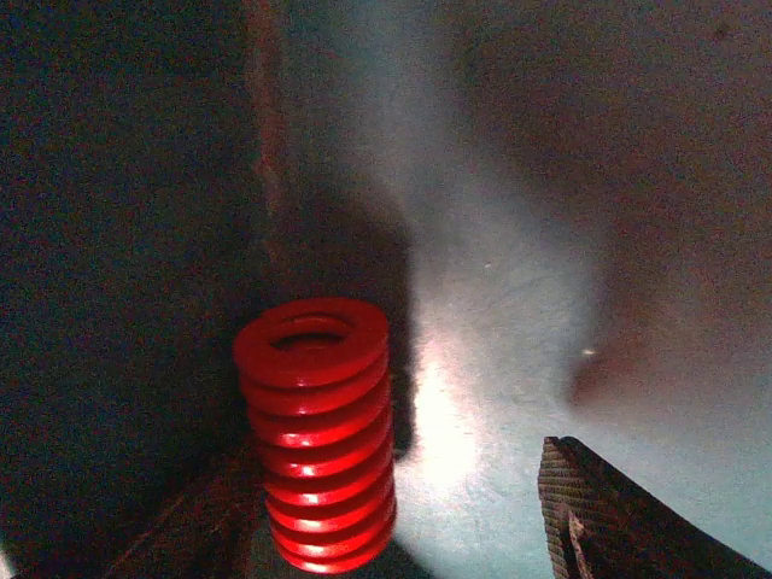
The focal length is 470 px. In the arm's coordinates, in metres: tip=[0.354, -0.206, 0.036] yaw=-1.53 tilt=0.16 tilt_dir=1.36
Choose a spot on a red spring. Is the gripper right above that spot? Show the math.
Red spring: pixel (311, 361)
Where the gripper would land: (397, 460)
Error right in the image ≈ -0.014 m
Error up in the image ≈ 0.027 m
Image right, in the arm's axes = (cos(yaw), sin(yaw)) = (cos(-1.53), sin(-1.53)) = (0.041, -0.999)
Image up, in the arm's axes = (-sin(yaw), cos(yaw)) = (0.999, 0.041)
Move = error right × image right + error up × image up = -0.014 × (0.041, -0.999) + 0.027 × (0.999, 0.041) = (0.026, 0.015) m
Target = tip + move = (0.354, -0.206) + (0.026, 0.015) = (0.380, -0.191) m
Length of the move = √(0.026² + 0.015²) = 0.030 m
Lined up (within 0.02 m)? 0.030 ≥ 0.02, so no
